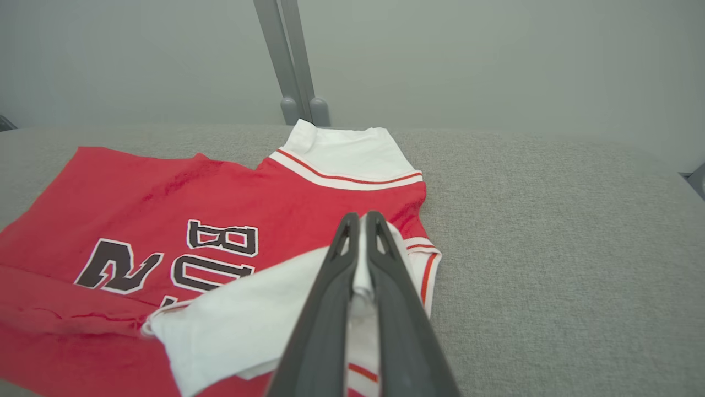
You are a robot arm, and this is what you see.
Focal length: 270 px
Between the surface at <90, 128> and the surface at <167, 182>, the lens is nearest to the surface at <167, 182>.
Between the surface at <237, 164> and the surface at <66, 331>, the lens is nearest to the surface at <66, 331>.
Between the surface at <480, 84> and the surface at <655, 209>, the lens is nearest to the surface at <655, 209>.
